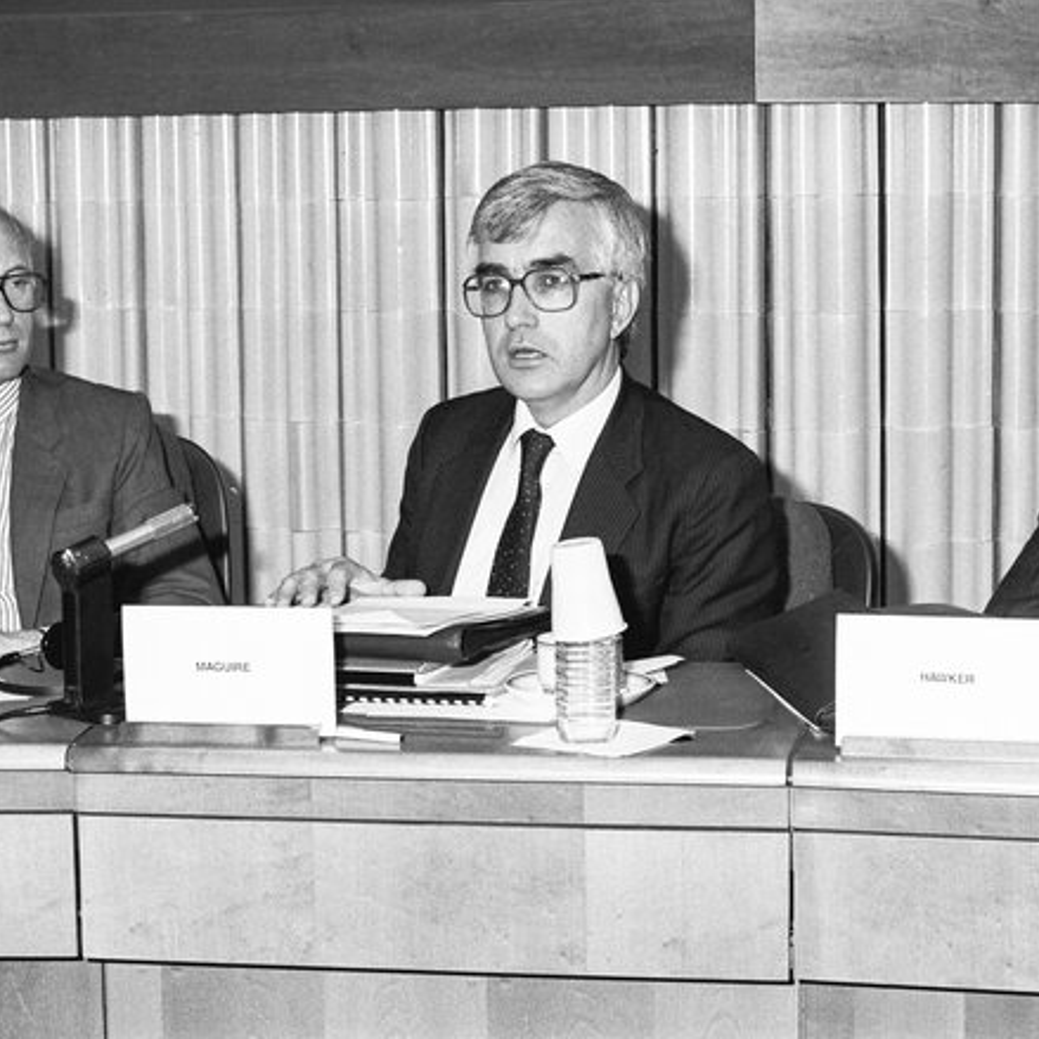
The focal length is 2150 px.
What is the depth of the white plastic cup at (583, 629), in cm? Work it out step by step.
Edges: (587, 537), (587, 745)
Actual size parallel to the image plane ≈ 21.0 cm
Size in pixels = 745 - 537 = 208 px
Depth = focal length × actual size / size in pixels = 2150 × 21.0 / 208 = 217.1 cm
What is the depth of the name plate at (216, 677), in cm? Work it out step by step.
Edges: (122, 665), (336, 670)
Actual size parallel to the image plane ≈ 21.9 cm
Size in pixels = √((336 - 122)² + (670 - 665)²) = 214 px
Depth = focal length × actual size / size in pixels = 2150 × 21.9 / 214 = 220.0 cm
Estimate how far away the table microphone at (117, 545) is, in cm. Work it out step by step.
Edges: (54, 571), (197, 516)
Actual size parallel to the image plane ≈ 16.9 cm
Size in pixels = √((197 - 54)² + (571 - 516)²) = 153 px
Depth = focal length × actual size / size in pixels = 2150 × 16.9 / 153 = 237.5 cm
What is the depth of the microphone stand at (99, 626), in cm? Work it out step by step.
Edges: (176, 505), (89, 722)
Actual size parallel to the image plane ≈ 25.4 cm
Size in pixels = √((176 - 89)² + (722 - 505)²) = 234 px
Depth = focal length × actual size / size in pixels = 2150 × 25.4 / 234 = 233.4 cm
